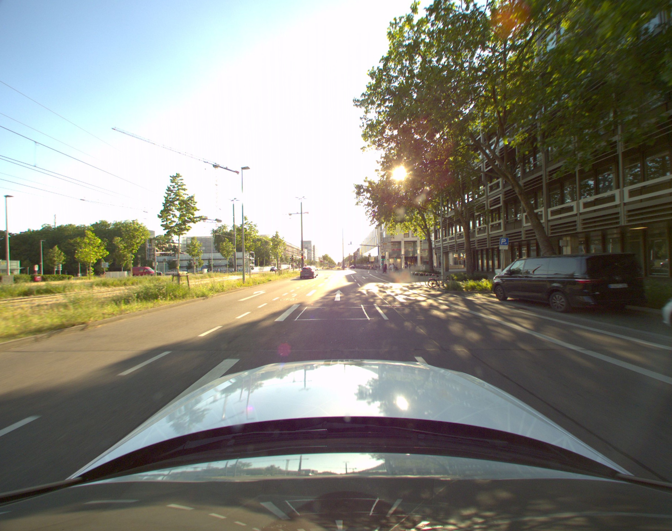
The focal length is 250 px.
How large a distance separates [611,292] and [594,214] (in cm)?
1177

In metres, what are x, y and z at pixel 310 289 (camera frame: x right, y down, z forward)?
(-2.04, 1.68, 17.06)

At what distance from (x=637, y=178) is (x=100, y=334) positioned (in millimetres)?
26096

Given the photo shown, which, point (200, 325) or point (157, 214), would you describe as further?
point (157, 214)

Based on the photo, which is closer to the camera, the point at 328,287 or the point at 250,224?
the point at 328,287

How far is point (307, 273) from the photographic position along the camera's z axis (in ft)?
99.5

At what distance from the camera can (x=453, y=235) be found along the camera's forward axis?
3497 centimetres

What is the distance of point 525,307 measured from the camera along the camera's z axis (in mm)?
9533

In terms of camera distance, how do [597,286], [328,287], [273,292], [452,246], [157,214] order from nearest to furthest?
[597,286] < [157,214] < [273,292] < [328,287] < [452,246]

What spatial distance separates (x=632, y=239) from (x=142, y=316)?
3047 cm

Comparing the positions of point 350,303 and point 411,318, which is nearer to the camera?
point 411,318

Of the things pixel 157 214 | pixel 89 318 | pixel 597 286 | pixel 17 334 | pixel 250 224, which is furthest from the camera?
pixel 250 224

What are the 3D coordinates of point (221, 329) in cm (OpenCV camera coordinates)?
(-298, 161, 628)

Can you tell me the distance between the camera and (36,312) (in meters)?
7.82

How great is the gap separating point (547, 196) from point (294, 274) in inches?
1105

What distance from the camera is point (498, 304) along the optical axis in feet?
33.8

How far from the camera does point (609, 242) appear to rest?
61.4ft

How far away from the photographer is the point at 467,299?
38.6 ft

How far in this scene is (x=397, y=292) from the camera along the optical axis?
15.1 m

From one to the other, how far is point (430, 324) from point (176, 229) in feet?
41.4

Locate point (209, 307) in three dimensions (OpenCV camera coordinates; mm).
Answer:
(-5042, 1639, 9645)

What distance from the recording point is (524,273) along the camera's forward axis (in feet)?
32.5

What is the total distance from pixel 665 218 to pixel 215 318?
20269 millimetres
